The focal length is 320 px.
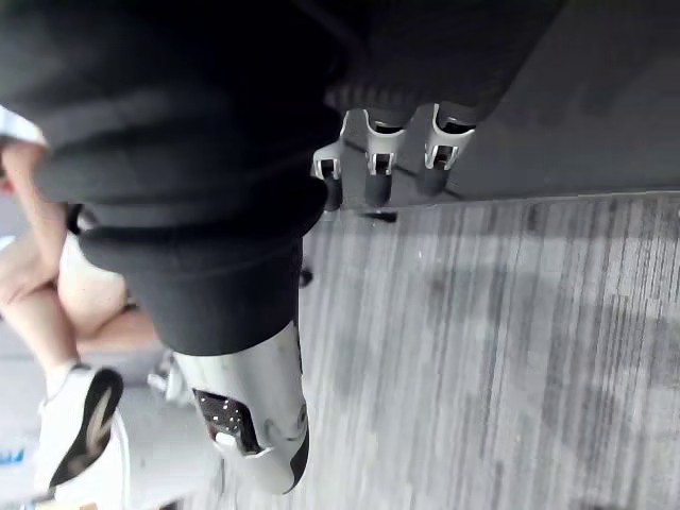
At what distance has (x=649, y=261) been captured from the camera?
0.48m

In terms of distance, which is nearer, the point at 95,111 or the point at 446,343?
the point at 95,111

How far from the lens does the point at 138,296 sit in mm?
113

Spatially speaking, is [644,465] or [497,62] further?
[644,465]

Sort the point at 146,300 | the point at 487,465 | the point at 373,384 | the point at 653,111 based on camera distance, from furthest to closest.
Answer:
1. the point at 373,384
2. the point at 487,465
3. the point at 653,111
4. the point at 146,300

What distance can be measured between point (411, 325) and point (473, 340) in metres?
0.15

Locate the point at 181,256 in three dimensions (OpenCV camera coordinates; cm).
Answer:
(-3.0, -0.2, 6.5)

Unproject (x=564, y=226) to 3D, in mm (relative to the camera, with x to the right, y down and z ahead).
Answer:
(417, -72, 574)

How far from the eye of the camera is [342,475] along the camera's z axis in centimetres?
86.4

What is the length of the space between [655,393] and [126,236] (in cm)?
67.0

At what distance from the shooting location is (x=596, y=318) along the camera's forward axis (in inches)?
20.57

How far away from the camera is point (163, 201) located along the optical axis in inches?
3.50

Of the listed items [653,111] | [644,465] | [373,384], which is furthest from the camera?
[373,384]

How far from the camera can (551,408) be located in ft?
1.80

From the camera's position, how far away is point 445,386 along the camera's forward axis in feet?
2.28

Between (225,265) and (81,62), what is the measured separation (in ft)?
0.17

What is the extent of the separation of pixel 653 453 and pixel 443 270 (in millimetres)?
441

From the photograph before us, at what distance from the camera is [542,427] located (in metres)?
0.55

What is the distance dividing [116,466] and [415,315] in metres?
1.23

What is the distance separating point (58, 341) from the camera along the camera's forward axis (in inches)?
31.86

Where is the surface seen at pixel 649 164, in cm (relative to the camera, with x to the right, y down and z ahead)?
(21.5, -7.0, 21.4)

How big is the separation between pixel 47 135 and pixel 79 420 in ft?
2.90

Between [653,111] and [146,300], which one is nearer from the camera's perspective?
[146,300]
